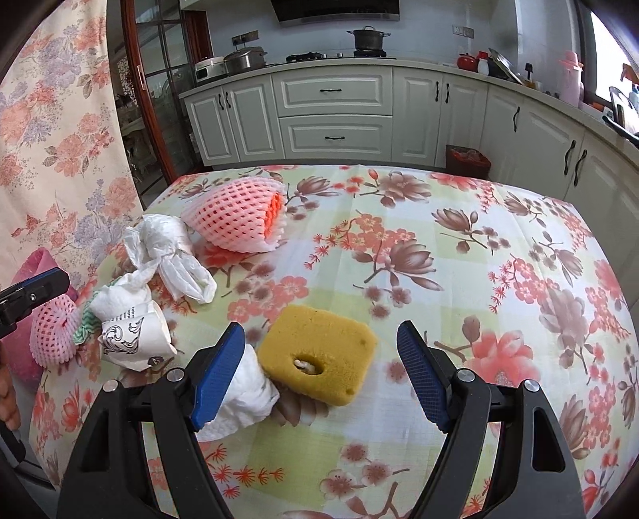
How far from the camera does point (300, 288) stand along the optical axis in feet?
0.704

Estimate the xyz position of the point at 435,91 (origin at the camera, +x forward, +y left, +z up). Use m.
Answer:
(1.054, -0.665, 1.002)

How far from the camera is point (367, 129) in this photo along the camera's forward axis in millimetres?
1363

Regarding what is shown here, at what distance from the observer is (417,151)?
1384mm

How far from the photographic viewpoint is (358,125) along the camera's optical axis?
1357 mm

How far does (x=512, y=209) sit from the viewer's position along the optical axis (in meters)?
0.268

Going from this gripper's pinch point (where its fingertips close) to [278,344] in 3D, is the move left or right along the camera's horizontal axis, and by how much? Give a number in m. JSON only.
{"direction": "left", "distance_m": 0.027}

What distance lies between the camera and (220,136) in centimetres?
158.8

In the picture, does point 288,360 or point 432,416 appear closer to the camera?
point 432,416

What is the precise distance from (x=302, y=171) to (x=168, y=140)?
196.9 cm

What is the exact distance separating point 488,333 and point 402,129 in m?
1.491

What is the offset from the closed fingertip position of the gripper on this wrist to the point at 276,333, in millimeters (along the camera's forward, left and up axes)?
(21, 29, -8)

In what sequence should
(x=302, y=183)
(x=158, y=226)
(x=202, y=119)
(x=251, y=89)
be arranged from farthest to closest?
(x=202, y=119) > (x=251, y=89) > (x=302, y=183) > (x=158, y=226)

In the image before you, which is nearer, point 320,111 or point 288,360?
point 288,360

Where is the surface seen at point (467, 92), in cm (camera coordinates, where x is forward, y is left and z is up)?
(98.3, -85.7, 100.5)

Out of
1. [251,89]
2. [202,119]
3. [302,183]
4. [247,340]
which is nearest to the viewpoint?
[247,340]

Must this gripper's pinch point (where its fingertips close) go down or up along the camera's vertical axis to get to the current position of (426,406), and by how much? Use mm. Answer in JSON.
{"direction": "down", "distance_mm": 17}

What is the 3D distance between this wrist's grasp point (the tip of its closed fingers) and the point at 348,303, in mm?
73

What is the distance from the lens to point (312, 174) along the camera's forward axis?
1.172ft

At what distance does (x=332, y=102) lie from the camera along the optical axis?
1.278 m

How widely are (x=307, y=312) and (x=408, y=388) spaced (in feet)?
0.291

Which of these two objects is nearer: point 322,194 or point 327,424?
point 327,424

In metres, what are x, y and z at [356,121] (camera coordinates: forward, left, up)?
(1.341, -0.219, 0.886)

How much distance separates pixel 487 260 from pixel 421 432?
0.589 ft

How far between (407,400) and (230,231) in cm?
20.4

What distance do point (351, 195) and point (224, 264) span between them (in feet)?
0.574

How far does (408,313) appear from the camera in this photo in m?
0.186
